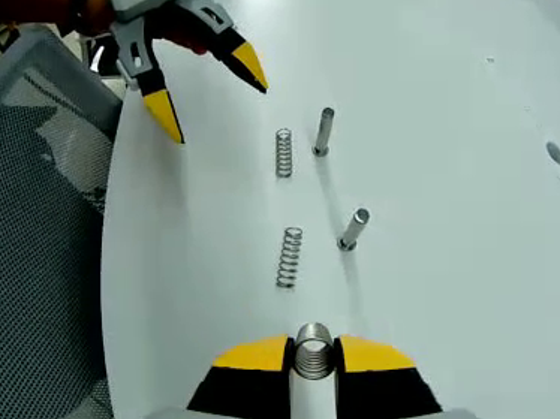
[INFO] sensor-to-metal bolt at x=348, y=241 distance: 26.1 cm
